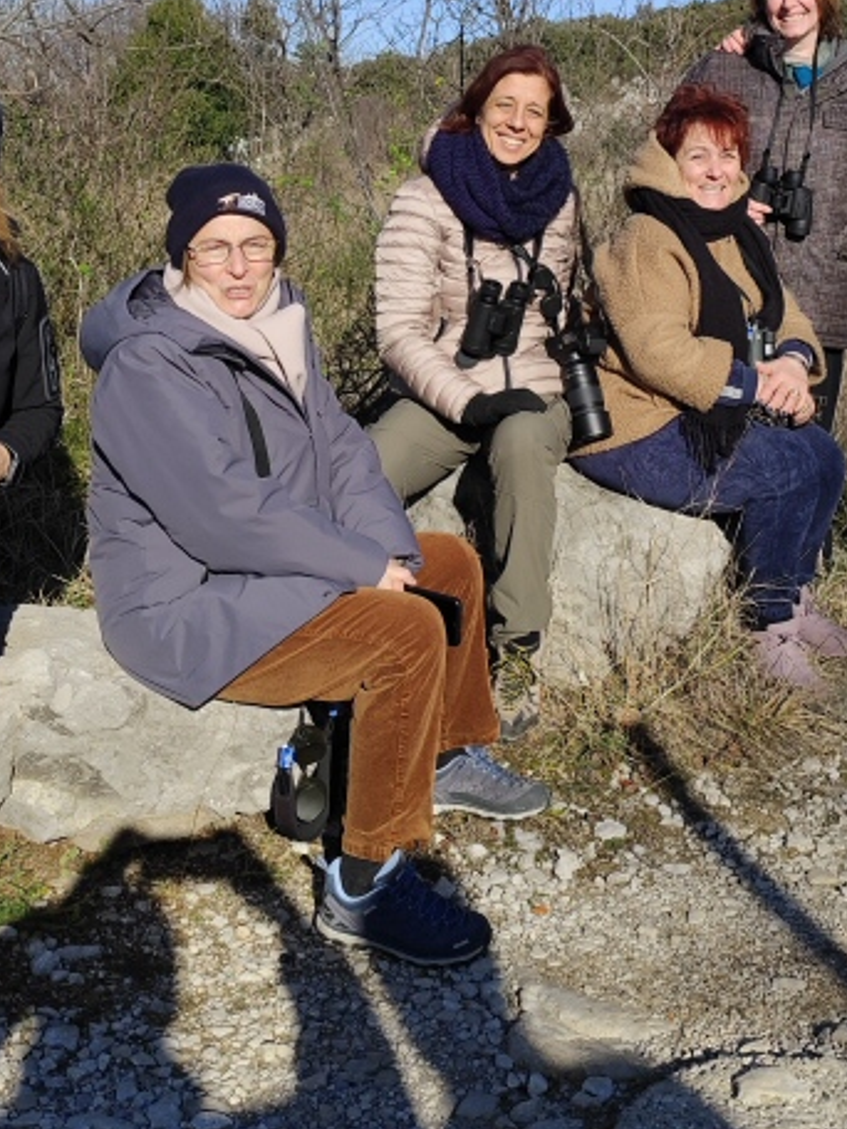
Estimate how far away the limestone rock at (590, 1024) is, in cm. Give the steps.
Endpoints: (520, 1011), (666, 1053)
True size ≈ 26.6 cm
Size in the image = √((666 - 520)² + (1053 - 1011)²) = 152 px
Focal length ≈ 1600 px
Distance from the camera = focal length · true size / size in the image = 1600 · 26.6 / 152 = 280.0 cm
